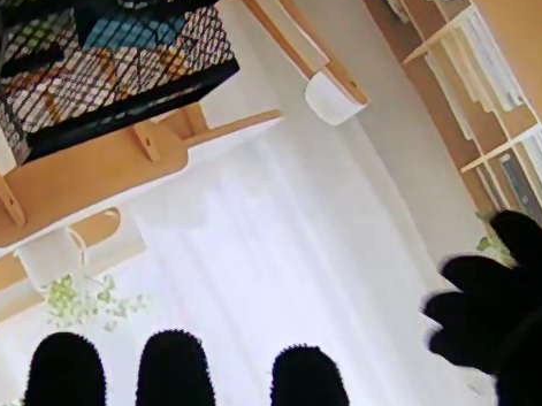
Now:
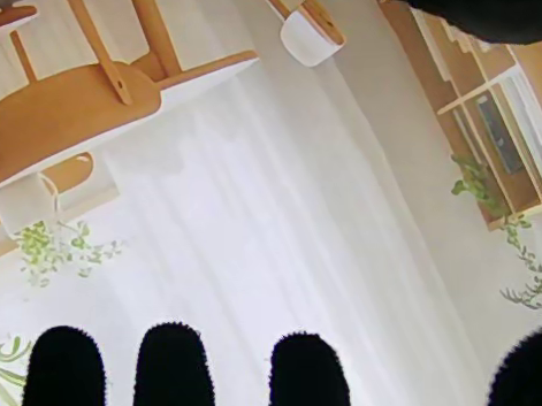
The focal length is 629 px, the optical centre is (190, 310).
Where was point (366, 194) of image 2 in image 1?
[390, 250]
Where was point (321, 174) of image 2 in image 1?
[345, 229]
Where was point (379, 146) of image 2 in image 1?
[402, 203]
